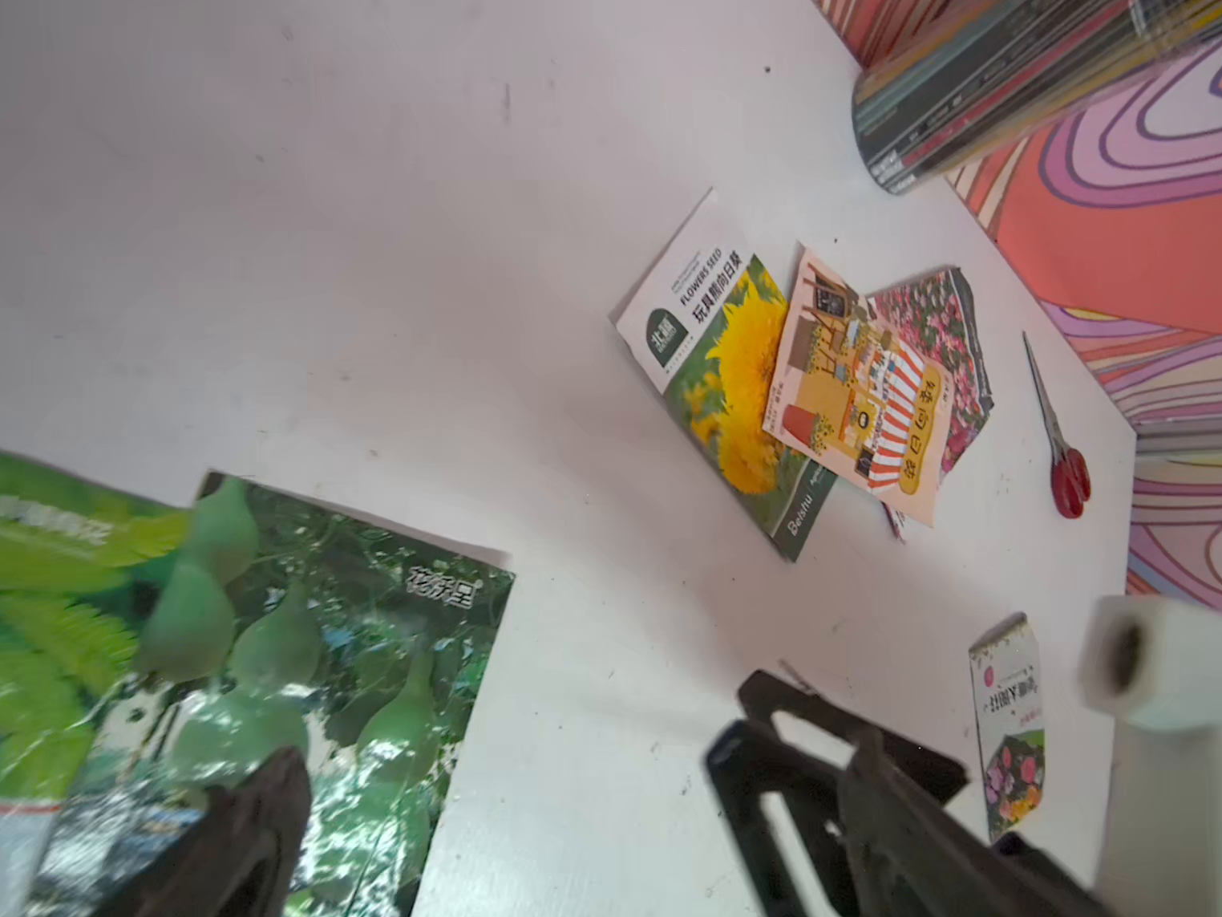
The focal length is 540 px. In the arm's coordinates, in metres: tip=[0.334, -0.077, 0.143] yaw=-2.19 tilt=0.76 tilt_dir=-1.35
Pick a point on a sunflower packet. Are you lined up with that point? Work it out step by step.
Sunflower packet: pixel (700, 326)
Spot straight below the gripper: (389, 639)
Error right in the picture ≈ 0.159 m
Error up in the picture ≈ 0.138 m
Picture right, in the arm's axes = (cos(yaw), sin(yaw)) = (cos(-2.19), sin(-2.19)) = (-0.580, -0.814)
Picture up, in the arm's axes = (-sin(yaw), cos(yaw)) = (0.814, -0.580)
Move = error right * picture right + error up * picture up = 0.159 * (-0.580, -0.814) + 0.138 * (0.814, -0.580) = (0.020, -0.209) m
Target = tip + move = (0.334, -0.077) + (0.020, -0.209) = (0.354, -0.286) m
Length of the move = sqrt(0.020^2 + (-0.209)^2) = 0.210 m
Lined up (within 0.02 m)? 0.210 >= 0.02, so no
